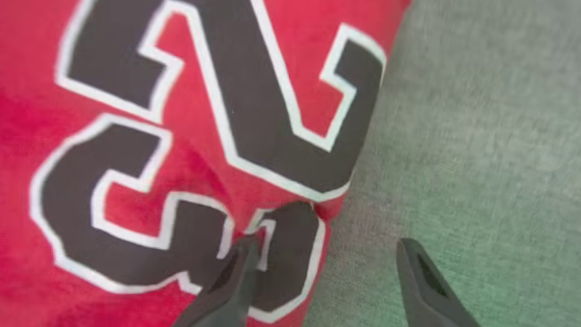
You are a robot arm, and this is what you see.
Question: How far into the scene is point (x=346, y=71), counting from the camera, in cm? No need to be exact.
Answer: ~9 centimeters

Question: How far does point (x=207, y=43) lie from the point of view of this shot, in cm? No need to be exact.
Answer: ~9 centimeters

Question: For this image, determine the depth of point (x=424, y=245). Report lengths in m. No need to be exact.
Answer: ~0.10 meters

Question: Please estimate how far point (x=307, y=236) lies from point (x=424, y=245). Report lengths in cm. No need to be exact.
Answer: ~4 centimeters

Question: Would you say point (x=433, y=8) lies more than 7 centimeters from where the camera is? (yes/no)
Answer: Yes

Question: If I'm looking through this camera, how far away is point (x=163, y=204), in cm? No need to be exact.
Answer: ~10 centimeters

